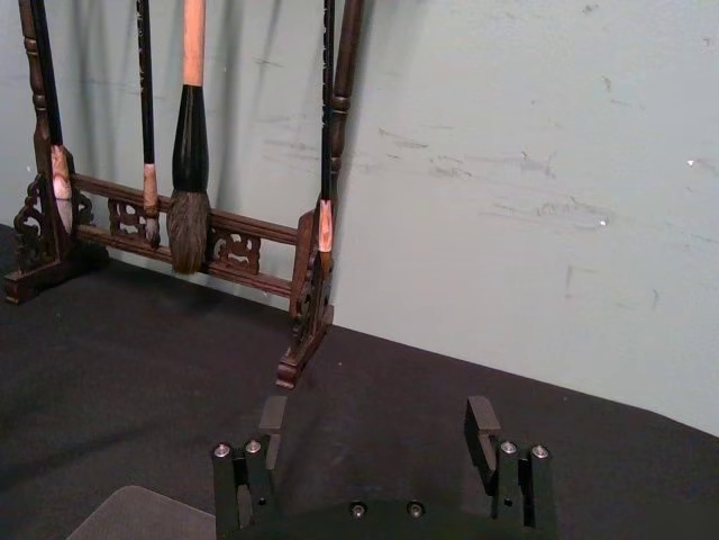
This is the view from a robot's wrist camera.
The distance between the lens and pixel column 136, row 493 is 9.5 inches.
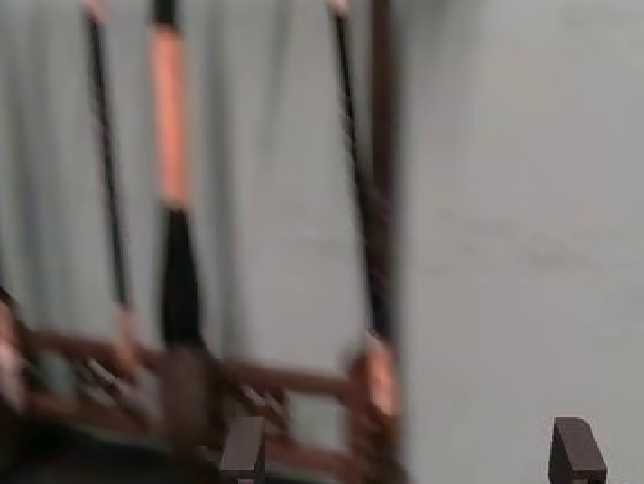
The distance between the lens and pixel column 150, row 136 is 17.3 inches.
